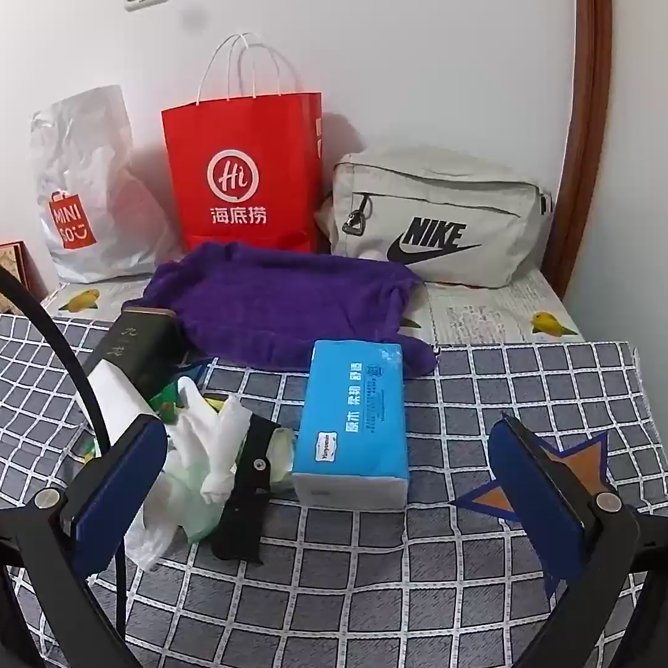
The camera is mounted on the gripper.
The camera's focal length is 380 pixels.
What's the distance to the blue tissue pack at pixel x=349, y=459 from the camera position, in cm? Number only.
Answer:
26.6
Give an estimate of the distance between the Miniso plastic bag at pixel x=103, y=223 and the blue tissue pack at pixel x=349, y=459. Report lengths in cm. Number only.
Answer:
50.0
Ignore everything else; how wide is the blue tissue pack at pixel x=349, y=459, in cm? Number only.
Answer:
8.4
